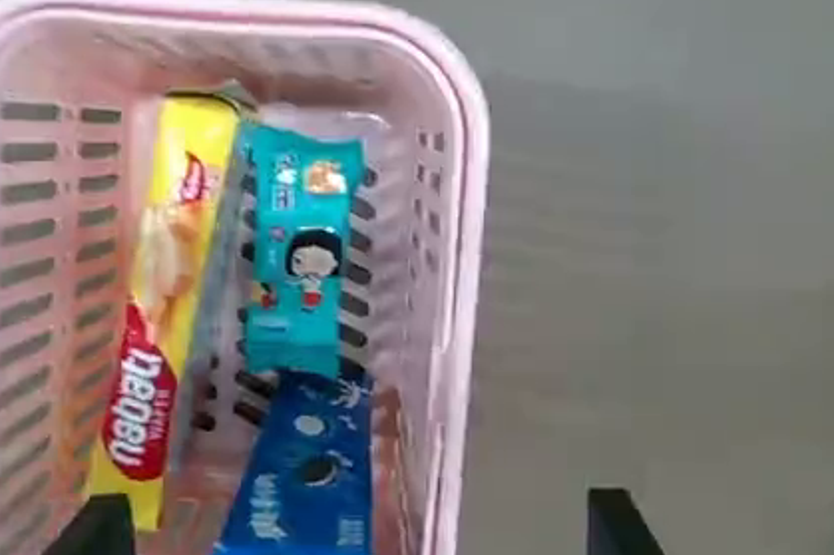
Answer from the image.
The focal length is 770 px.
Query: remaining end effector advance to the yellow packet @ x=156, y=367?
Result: ~17.9 centimeters
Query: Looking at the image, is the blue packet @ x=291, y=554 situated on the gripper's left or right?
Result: left
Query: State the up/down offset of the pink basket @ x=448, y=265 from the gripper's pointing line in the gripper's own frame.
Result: up: 2.6 centimeters
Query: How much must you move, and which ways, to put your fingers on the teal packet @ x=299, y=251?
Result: left: 4.9 centimeters; up: 1.4 centimeters; forward: 24.1 centimeters
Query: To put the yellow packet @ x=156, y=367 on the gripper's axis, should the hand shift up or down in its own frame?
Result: down
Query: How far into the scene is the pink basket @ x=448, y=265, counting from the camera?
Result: ~27.9 centimeters
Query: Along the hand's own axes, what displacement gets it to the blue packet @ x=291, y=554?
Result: left: 3.3 centimeters; down: 7.0 centimeters; forward: 10.1 centimeters
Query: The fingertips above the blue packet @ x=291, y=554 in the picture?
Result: yes
